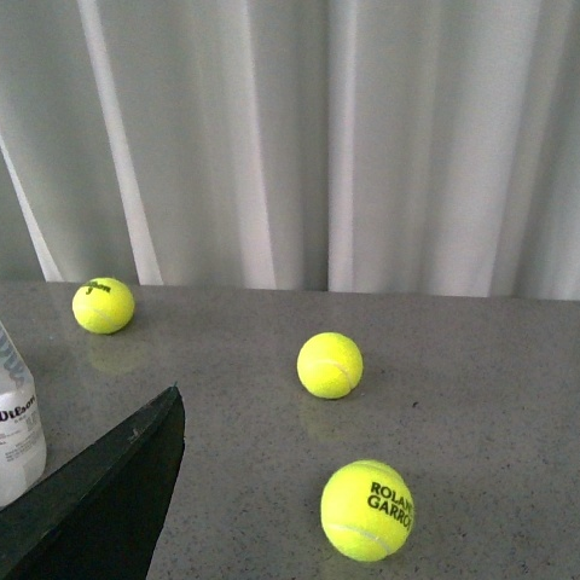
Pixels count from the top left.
How wide must the gripper open to fit around the yellow-green ball?
[A] 6.6 cm
[B] 4.6 cm
[C] 9.6 cm
Answer: [A] 6.6 cm
For this image, determine the depth of the yellow-green ball.
[A] 66.4 cm
[B] 7.4 cm
[C] 15.4 cm
[D] 32.0 cm
Answer: [D] 32.0 cm
